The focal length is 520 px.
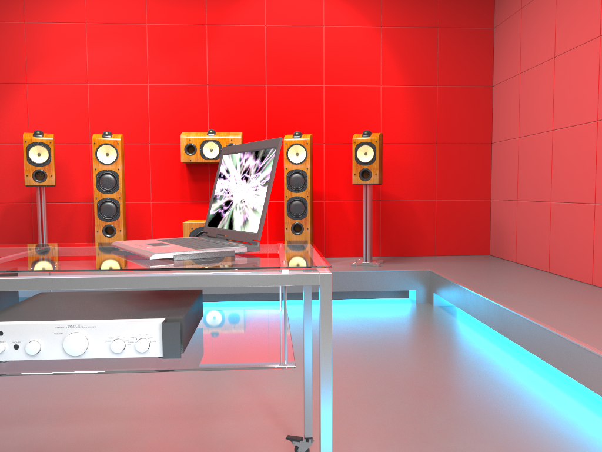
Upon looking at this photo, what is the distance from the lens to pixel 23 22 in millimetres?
4332

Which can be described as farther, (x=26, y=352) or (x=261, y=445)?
(x=261, y=445)

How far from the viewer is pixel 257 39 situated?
14.6 ft

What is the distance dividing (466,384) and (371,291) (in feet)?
5.94

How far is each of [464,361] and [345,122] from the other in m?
2.55

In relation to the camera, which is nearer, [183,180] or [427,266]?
[427,266]

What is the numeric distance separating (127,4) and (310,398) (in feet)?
12.9

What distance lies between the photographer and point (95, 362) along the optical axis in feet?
3.66

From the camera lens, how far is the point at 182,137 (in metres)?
4.25

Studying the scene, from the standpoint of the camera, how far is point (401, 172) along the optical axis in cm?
461

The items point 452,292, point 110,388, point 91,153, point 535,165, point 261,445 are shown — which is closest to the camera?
point 261,445

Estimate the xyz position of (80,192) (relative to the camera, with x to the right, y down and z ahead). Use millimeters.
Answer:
(-1880, -289, 4451)

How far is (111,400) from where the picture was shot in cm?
211

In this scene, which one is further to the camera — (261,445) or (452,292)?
(452,292)

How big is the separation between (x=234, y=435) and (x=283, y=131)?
312 centimetres

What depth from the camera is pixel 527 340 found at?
94.6 inches

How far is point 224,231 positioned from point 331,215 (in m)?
3.20

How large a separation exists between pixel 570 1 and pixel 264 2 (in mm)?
2355

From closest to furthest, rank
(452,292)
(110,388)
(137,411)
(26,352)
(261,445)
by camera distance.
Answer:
(26,352) < (261,445) < (137,411) < (110,388) < (452,292)

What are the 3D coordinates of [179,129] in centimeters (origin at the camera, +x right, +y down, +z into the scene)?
(-104, -82, 446)

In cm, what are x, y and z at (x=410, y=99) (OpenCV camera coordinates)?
(95, -111, 456)

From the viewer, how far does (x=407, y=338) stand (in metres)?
2.97

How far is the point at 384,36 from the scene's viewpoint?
4514 mm
